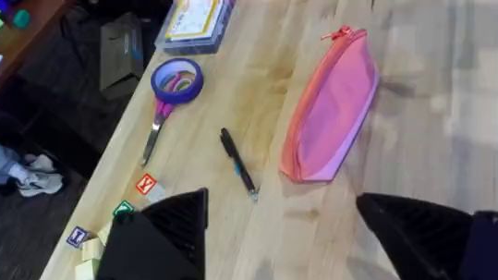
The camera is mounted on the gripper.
Measured end to end, the bag is approximately 22.5cm.
Looking through the camera, the bag is about 43.0cm away.
